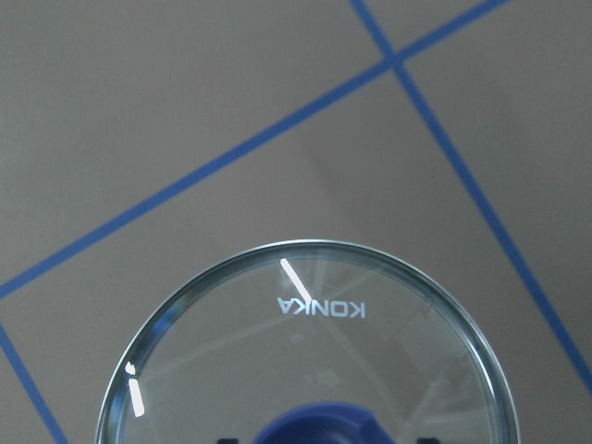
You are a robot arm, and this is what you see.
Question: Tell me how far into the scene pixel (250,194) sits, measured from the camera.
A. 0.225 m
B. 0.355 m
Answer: B

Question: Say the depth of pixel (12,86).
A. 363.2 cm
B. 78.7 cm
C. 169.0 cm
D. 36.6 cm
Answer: D

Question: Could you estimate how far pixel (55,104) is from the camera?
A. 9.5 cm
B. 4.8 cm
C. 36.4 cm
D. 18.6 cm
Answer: C

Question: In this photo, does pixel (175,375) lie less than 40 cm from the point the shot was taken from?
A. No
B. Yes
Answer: B

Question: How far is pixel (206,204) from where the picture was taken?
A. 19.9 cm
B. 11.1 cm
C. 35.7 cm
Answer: C

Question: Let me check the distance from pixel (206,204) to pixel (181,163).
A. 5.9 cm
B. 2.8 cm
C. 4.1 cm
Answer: C

